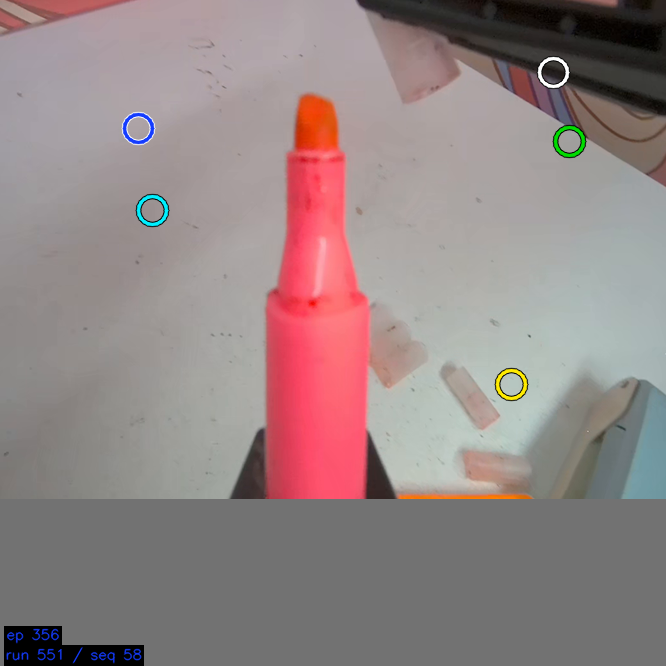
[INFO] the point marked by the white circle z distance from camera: 0.097 m.
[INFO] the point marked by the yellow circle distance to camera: 0.322 m.
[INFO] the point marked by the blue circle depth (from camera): 0.376 m.
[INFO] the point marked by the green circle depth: 0.520 m.
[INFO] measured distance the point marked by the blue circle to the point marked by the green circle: 0.479 m.
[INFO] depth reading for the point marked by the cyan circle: 0.331 m.
